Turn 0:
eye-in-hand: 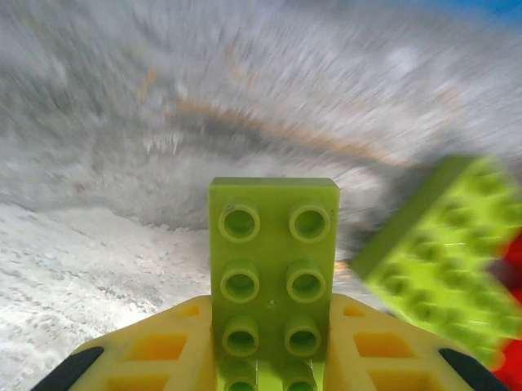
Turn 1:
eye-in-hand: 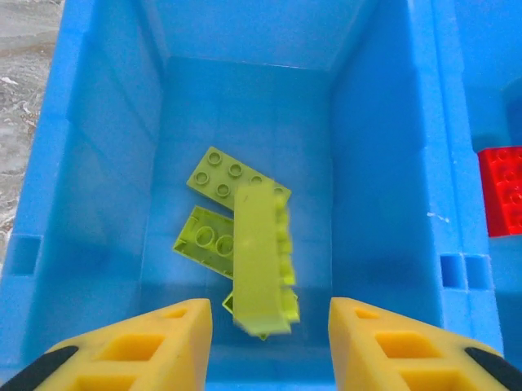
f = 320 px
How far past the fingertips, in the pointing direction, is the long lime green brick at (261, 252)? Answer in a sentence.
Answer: I'd say 0.068 metres.
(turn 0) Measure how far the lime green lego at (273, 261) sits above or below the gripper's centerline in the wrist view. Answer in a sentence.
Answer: You need 0.024 metres up.
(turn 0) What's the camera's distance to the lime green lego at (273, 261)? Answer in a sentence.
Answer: That's 0.078 metres.
